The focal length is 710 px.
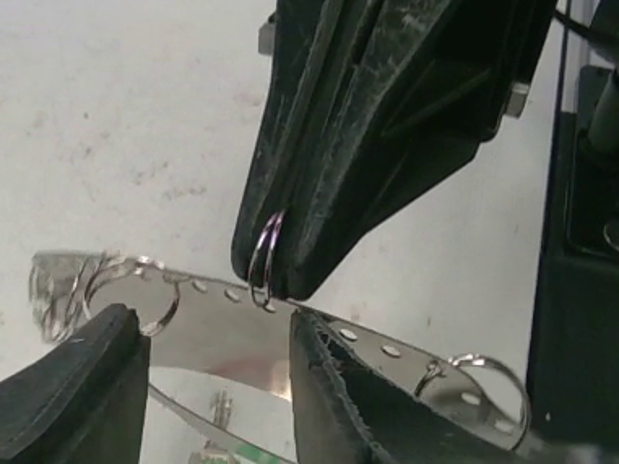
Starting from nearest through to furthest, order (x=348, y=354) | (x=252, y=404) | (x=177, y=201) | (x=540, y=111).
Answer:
(x=348, y=354) → (x=252, y=404) → (x=177, y=201) → (x=540, y=111)

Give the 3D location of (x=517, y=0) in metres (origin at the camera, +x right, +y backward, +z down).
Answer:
(0.047, -0.168, -0.053)

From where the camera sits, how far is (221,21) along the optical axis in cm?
61.5

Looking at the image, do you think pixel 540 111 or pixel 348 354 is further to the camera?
pixel 540 111

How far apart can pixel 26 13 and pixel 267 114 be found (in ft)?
1.816

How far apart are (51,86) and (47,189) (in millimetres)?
116

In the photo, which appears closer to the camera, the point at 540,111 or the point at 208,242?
the point at 208,242

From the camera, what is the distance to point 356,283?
43.3cm

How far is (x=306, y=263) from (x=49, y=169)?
1.278 ft

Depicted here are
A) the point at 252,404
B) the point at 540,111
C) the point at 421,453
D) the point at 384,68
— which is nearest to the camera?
the point at 421,453

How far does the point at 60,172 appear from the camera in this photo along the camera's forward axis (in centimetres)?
48.5

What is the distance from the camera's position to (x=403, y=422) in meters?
0.085

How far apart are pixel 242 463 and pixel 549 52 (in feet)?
1.402

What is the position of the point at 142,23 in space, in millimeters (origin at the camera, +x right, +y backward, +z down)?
(-149, -611, -184)

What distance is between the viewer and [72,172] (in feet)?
1.593

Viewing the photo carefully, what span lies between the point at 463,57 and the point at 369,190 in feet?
0.143

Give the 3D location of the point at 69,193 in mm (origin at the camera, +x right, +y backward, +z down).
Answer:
(-167, -472, -26)

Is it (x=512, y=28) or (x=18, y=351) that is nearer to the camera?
(x=512, y=28)

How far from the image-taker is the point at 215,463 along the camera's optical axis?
1.152 feet

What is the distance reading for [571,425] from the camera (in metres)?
0.378

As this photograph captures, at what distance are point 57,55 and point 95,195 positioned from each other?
0.572 ft

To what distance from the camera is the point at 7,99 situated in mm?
535

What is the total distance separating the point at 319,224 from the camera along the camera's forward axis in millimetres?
147
